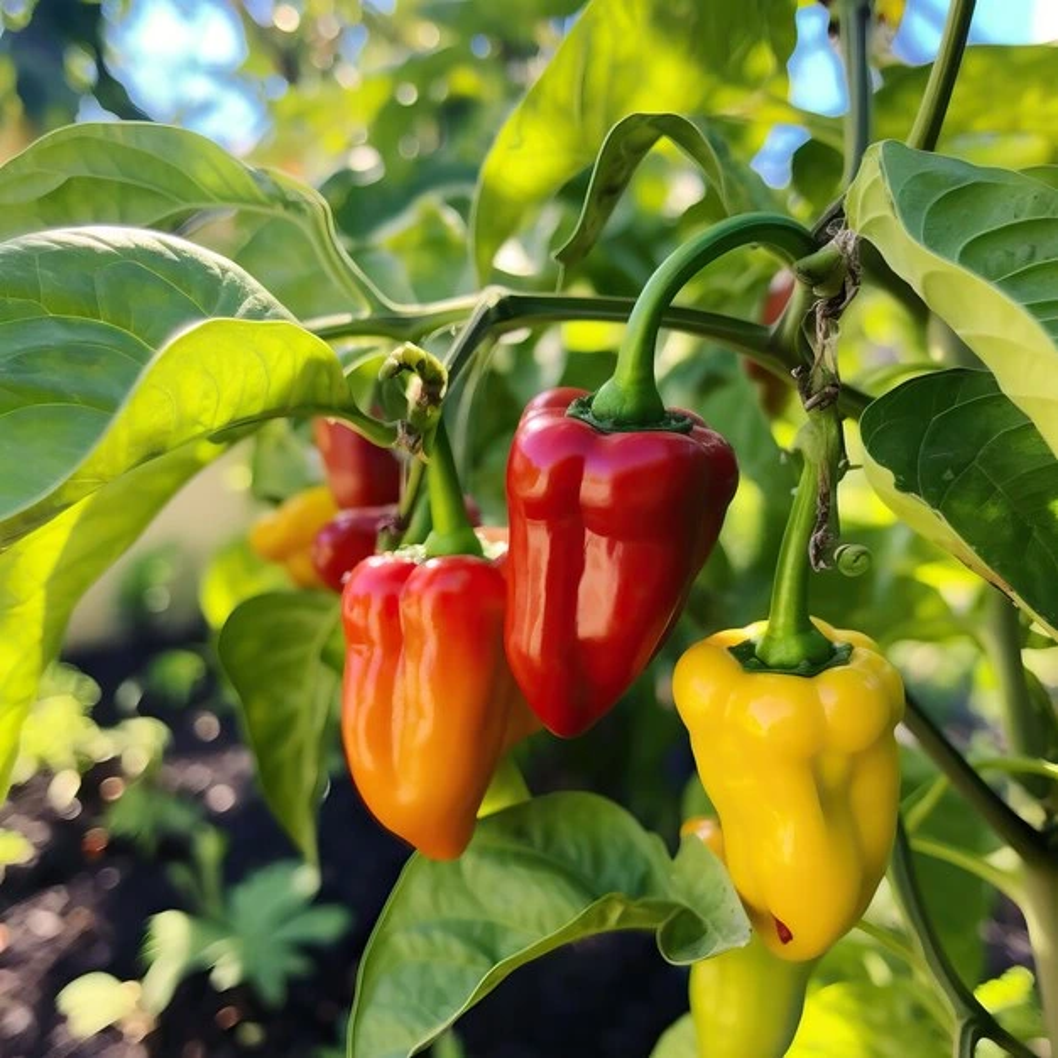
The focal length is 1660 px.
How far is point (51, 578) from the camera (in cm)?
43.8
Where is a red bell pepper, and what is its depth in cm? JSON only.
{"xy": [604, 551], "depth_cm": 39.8}
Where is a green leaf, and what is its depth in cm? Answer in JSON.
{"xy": [284, 697], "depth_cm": 53.8}
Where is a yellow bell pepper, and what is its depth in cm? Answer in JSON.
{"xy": [798, 783], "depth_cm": 40.1}
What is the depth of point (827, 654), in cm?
40.7
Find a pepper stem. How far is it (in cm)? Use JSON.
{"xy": [654, 299], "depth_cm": 37.2}
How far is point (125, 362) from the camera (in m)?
0.34
